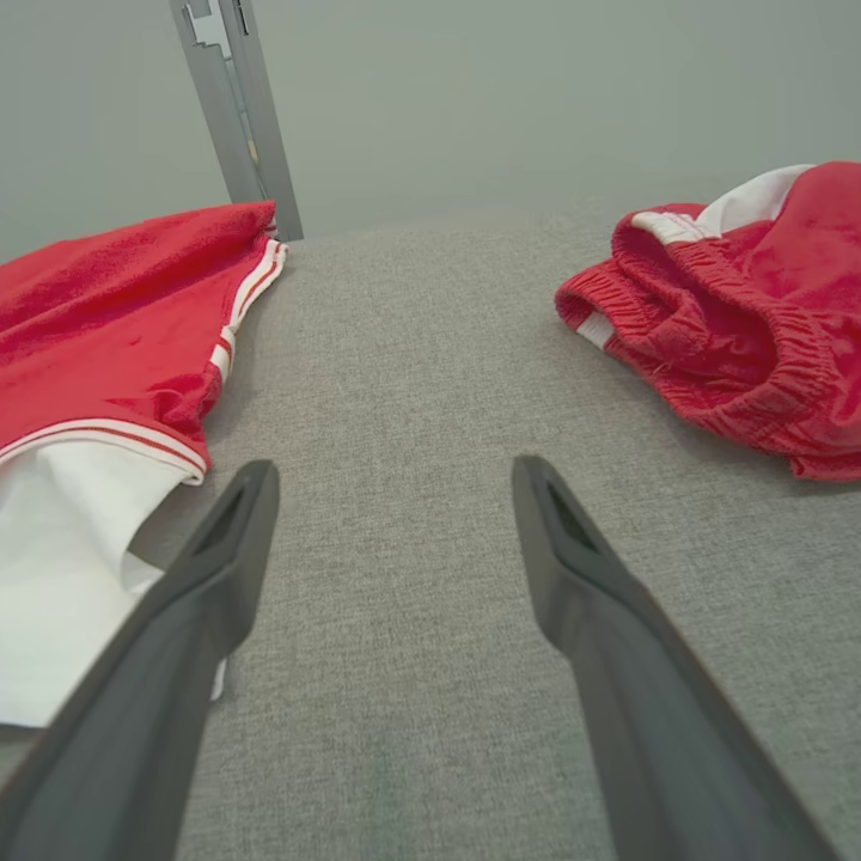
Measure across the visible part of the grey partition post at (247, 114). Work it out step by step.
Physical span ≈ 7.5 cm
Opposite edges: (209, 127), (274, 106)
Span in pixels = √((274 − 209)² + (127 − 106)²) = 68 px
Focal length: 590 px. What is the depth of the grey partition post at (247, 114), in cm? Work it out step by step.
Depth = focal length × physical span / span in pixels = 590 × 7.5 / 68 = 65.1 cm
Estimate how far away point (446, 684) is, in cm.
16.7
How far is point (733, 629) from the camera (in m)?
0.167
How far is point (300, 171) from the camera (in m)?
0.691
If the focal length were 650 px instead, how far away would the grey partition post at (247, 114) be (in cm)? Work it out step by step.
Depth = focal length × physical span / span in pixels = 650 × 7.5 / 68 = 71.7 cm
